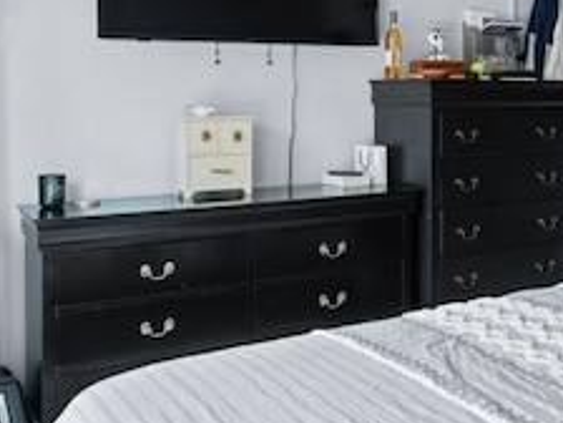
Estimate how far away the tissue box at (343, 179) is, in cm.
337.1
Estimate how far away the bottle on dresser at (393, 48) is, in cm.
365.6
